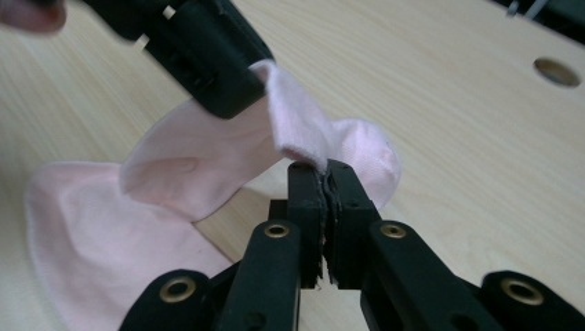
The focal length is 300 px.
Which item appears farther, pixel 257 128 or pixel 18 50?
pixel 18 50

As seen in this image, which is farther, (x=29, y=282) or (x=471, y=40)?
(x=471, y=40)

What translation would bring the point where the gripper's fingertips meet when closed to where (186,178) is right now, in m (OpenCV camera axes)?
(-0.068, 0.001, 0.055)

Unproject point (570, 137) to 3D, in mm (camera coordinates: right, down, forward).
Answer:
(256, -26, 274)

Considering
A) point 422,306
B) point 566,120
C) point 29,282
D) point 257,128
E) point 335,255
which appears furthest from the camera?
point 566,120

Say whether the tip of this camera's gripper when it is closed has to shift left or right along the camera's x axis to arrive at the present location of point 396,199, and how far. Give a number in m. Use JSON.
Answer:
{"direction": "right", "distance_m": 0.066}

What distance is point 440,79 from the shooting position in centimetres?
29.9

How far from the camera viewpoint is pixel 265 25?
0.314m

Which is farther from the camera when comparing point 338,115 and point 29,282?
point 338,115

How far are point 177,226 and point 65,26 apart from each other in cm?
23.8

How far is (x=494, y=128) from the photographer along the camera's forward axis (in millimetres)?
268

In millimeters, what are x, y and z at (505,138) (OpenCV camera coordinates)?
(189, -24, 263)

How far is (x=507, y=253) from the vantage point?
0.202m

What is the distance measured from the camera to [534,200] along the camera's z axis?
0.229m

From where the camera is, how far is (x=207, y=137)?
0.133m

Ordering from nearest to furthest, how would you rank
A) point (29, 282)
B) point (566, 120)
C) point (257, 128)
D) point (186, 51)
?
1. point (186, 51)
2. point (257, 128)
3. point (29, 282)
4. point (566, 120)

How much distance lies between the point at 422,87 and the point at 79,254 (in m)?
0.302

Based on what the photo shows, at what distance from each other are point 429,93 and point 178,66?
0.251 m

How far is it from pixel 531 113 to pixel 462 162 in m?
0.112

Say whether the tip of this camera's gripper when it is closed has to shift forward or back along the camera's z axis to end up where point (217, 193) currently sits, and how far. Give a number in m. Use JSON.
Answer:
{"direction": "forward", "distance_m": 0.074}

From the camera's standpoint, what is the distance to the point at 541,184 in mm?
239

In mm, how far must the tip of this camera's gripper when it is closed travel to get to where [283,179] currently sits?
103

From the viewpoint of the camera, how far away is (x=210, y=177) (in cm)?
17.0

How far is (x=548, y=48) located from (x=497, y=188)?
24.9 centimetres

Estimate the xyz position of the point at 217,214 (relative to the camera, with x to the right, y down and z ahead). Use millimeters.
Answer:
(-48, 32, 194)

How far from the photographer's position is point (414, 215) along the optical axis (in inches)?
8.26

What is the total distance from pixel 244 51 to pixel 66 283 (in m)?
0.162
